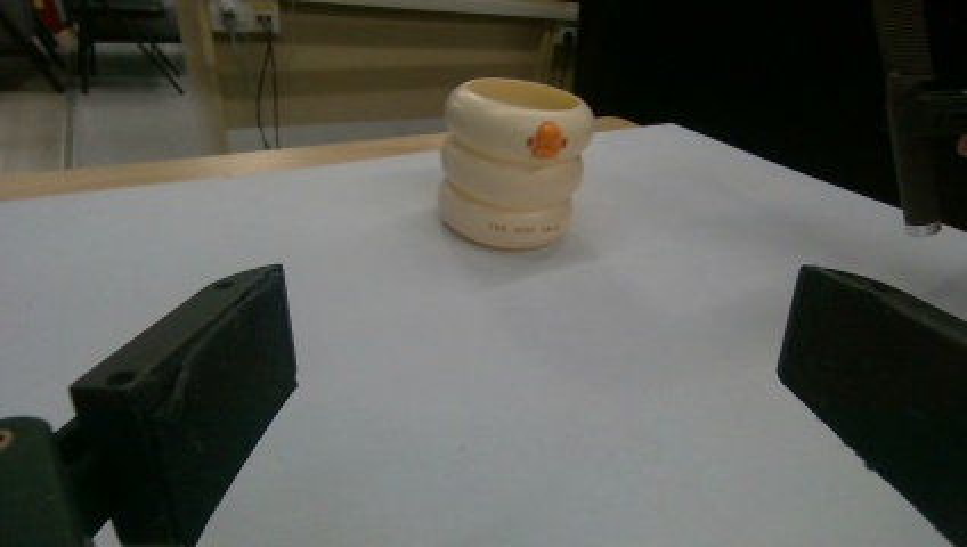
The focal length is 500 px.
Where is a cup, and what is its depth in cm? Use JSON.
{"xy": [518, 121], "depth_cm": 30.2}
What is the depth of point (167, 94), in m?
2.741
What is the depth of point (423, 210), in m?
0.394
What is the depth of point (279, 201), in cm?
37.7
